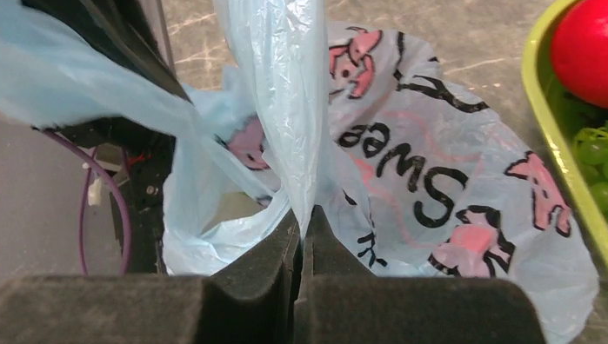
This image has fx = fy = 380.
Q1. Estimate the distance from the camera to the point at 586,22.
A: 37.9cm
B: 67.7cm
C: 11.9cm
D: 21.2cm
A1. D

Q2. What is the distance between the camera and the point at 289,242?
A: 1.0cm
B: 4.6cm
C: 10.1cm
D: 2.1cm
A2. C

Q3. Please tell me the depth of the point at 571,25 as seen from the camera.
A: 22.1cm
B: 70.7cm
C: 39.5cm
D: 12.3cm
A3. A

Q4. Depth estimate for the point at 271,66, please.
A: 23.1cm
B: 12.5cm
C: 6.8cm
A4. B

